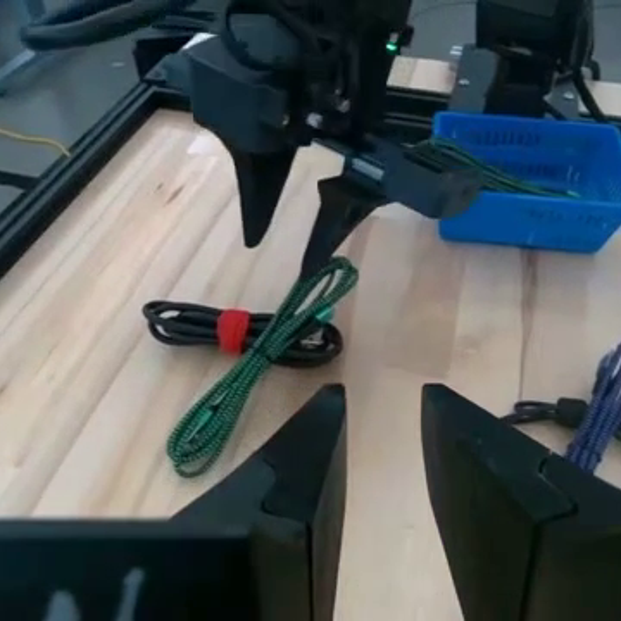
In which direction and by how much should the end effector translate sideways to align with the blue basket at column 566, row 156? In inches, please. Tell me briefly.
Probably 7in to the right.
How far is it, along the gripper's heading, from the fingertips to the blue basket? In inches, please. Tell me briefly.
Estimated 16in.
